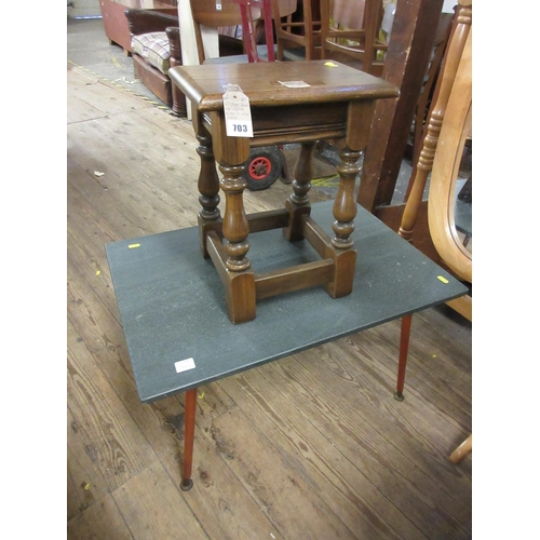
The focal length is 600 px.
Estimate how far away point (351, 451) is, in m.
1.493
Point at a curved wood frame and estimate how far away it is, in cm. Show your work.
Position in the image: (451, 170)
Edges: (447, 265), (471, 31)
Span in pixels = √((471 − 447)² + (265 − 31)²) = 235 px
Physical span ≈ 55.9 cm
Distance = focal length × physical span ÷ span in pixels = 600 × 55.9 ÷ 235 = 142.7 cm
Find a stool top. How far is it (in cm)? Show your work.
Position in the image: (272, 83)
Edges: (171, 79), (397, 90)
Span in pixels = √((397 − 171)² + (90 − 79)²) = 226 px
Physical span ≈ 42.3 cm
Distance = focal length × physical span ÷ span in pixels = 600 × 42.3 ÷ 226 = 112.3 cm
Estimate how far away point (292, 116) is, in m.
1.108
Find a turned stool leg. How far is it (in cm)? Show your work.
Position in the image: (233, 224)
Edges: (220, 111), (238, 323)
Span in pixels = √((238 − 220)² + (323 − 111)²) = 213 px
Physical span ≈ 41.1 cm
Distance = focal length × physical span ÷ span in pixels = 600 × 41.1 ÷ 213 = 115.8 cm
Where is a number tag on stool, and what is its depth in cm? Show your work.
Position in the image: (237, 112)
Edges: (232, 84), (241, 136)
Span in pixels = √((241 − 232)² + (136 − 84)²) = 53 px
Physical span ≈ 9.0 cm
Distance = focal length × physical span ÷ span in pixels = 600 × 9.0 ÷ 53 = 101.9 cm
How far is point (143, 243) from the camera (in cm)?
146.7
